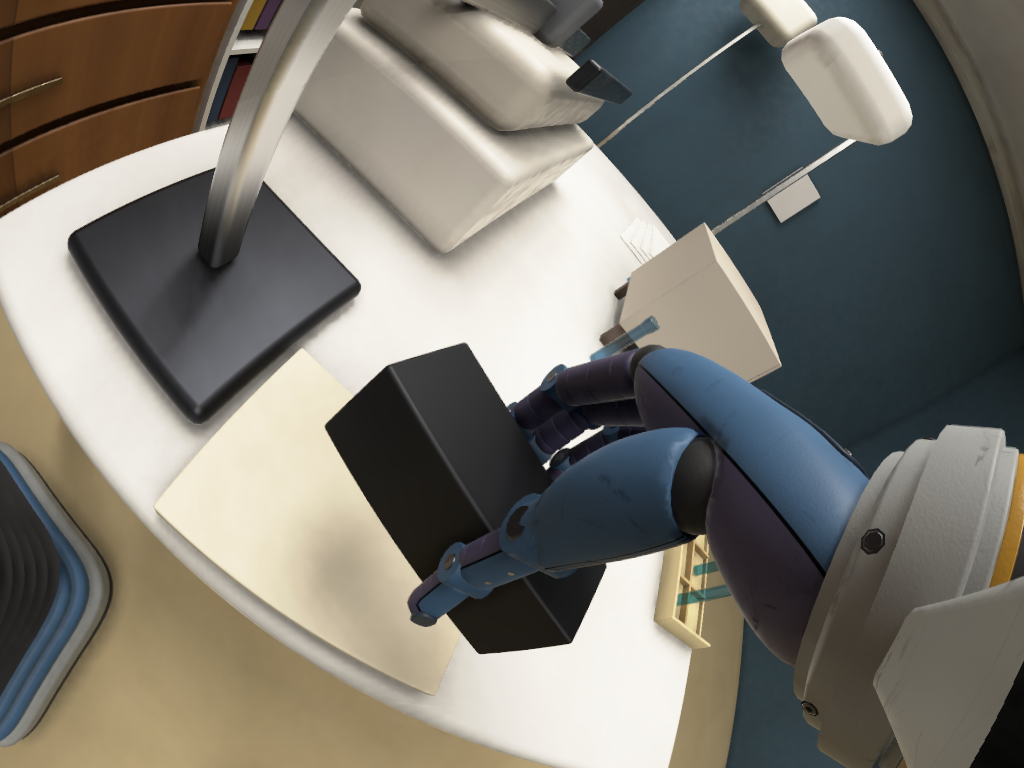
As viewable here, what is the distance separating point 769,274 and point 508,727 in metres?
2.580

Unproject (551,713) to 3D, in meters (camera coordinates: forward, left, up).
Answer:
(0.294, -0.036, -0.302)

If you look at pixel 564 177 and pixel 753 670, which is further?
pixel 753 670

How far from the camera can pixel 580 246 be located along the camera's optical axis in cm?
79.1

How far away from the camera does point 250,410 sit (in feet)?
0.773

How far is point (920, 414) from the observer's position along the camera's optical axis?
203.8cm

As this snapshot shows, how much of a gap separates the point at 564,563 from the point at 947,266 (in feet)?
10.394

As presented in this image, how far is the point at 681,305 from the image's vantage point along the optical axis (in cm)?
55.9

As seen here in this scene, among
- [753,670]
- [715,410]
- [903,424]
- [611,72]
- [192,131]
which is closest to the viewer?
[715,410]

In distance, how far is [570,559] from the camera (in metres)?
0.103

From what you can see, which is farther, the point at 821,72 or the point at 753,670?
the point at 753,670

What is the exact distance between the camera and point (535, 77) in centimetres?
34.5

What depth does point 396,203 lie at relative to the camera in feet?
1.438

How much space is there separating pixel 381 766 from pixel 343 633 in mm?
956

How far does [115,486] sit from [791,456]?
324 millimetres

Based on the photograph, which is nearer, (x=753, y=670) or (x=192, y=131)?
(x=192, y=131)

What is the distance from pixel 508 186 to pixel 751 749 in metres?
2.900

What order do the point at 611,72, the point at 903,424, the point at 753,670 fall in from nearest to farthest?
the point at 611,72
the point at 753,670
the point at 903,424

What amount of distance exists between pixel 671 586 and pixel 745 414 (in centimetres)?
48.9

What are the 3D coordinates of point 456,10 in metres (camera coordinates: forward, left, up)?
(0.314, 0.060, 0.401)

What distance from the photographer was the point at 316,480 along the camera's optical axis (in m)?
0.249

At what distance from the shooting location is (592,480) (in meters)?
0.094

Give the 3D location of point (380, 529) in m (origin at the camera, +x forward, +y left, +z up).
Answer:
(0.264, 0.091, -0.100)
